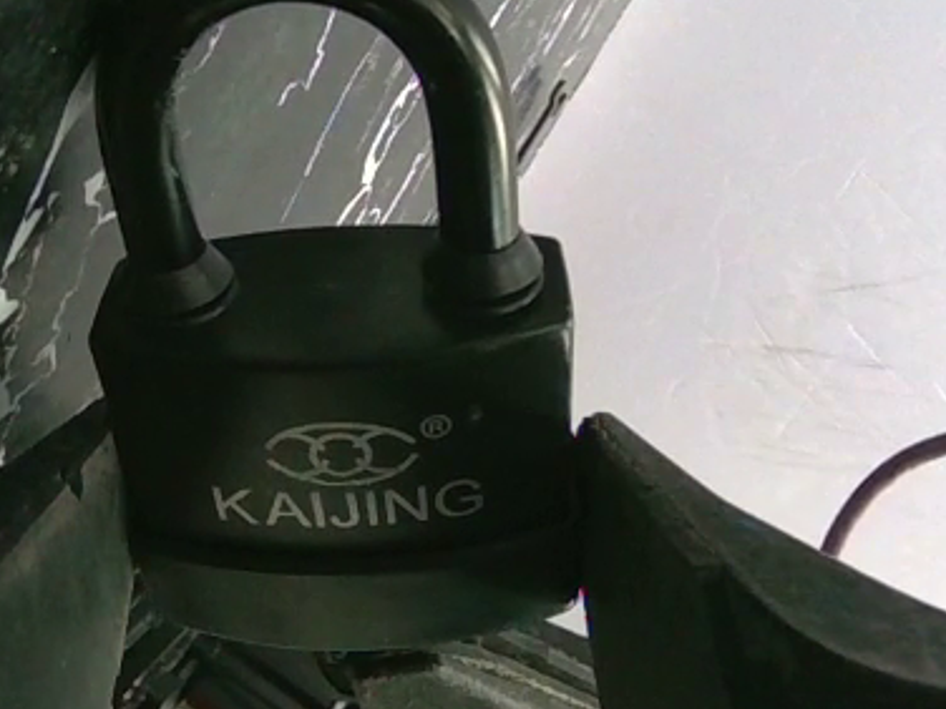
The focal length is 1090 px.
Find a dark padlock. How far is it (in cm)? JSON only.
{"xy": [328, 358], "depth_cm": 11.4}
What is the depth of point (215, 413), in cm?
11.8
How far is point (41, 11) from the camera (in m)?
0.09
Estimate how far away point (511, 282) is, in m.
0.12
